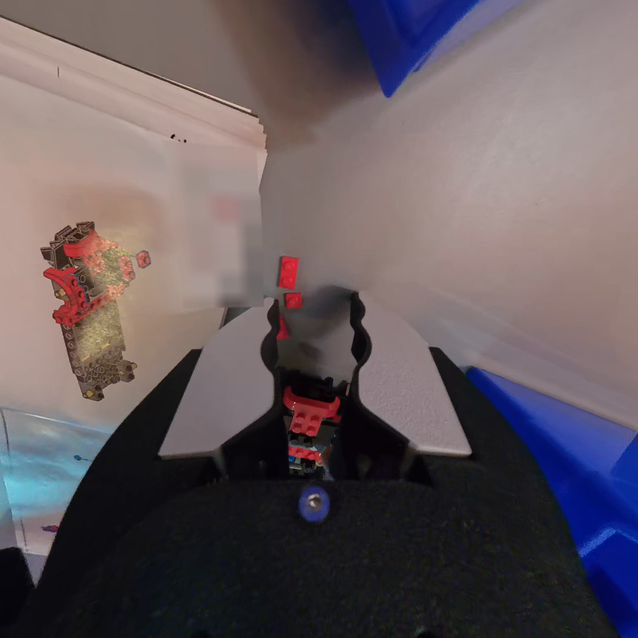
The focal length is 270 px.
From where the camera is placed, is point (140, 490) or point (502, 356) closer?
point (140, 490)

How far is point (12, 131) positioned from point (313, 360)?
0.170 metres

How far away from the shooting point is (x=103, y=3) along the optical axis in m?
0.099

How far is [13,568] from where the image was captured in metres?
0.125

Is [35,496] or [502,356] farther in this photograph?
[35,496]

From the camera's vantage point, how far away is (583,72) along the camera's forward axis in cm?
10.7

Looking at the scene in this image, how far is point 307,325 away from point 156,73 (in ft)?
0.414

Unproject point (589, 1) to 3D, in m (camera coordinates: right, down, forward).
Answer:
(0.099, -0.117, 0.098)

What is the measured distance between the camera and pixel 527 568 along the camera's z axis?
42 mm

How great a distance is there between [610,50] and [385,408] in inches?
6.42

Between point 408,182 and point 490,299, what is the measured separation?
7.8cm

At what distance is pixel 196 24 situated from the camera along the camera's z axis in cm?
10.1

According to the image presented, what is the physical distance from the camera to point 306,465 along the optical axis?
17.5cm

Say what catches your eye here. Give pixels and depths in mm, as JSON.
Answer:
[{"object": "grey bench", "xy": [449, 224], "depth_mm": 131}, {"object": "open white instruction booklet", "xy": [103, 172], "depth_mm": 118}]

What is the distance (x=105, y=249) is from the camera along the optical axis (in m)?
0.130

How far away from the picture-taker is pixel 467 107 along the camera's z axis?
4.40 inches

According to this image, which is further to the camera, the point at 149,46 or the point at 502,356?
the point at 502,356

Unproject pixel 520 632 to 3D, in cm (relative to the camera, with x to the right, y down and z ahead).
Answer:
(2.7, 4.3, 3.6)
